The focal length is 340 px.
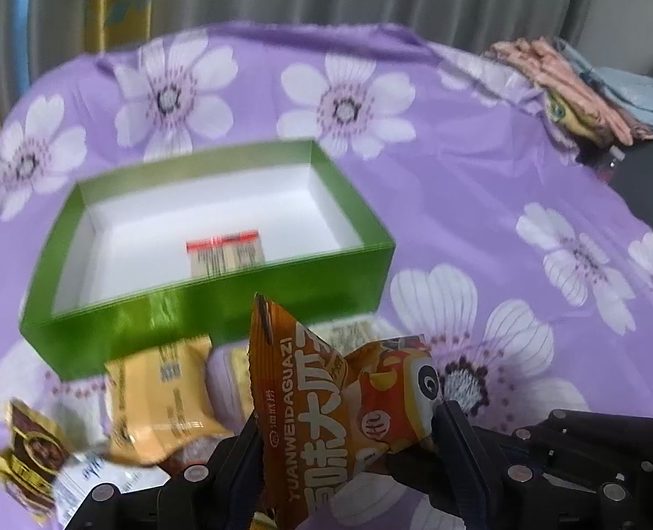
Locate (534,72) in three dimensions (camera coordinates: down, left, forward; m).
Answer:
(-0.431, -0.416, 0.536)

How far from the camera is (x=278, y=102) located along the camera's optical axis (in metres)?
0.50

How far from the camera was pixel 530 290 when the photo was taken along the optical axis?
0.997ft

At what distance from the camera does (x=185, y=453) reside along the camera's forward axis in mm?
152

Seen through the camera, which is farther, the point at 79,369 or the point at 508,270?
the point at 508,270

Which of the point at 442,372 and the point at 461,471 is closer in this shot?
the point at 461,471

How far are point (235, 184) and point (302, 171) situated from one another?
0.08 meters

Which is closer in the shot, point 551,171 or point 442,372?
point 442,372

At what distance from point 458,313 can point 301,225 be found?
6.92 inches

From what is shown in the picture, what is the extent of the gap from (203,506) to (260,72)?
563 mm

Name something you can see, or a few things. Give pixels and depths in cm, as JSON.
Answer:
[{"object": "purple floral cloth", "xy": [473, 207], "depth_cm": 40.1}, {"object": "open green box", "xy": [206, 303], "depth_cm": 19.7}]

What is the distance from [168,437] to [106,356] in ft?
0.28

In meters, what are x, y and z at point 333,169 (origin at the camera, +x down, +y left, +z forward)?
(-0.088, -0.006, 0.305)

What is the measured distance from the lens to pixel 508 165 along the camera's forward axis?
1.741 feet

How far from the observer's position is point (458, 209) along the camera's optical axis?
0.39 metres

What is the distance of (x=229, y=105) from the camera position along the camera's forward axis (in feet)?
1.61

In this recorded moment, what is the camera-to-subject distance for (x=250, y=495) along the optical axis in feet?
0.24

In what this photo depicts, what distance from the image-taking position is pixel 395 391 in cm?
10.5
